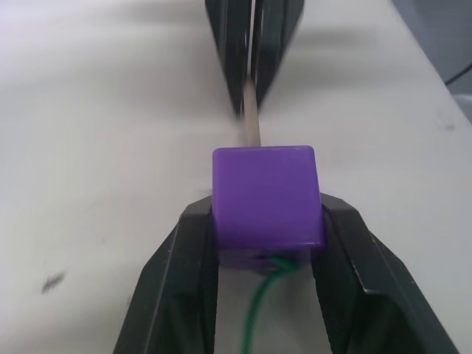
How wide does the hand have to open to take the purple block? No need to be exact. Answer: 28 mm
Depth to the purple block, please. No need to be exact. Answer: 76 mm
